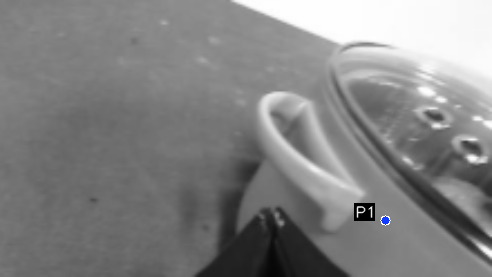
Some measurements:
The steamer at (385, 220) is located 0.073 meters from the end effector's fingertips.
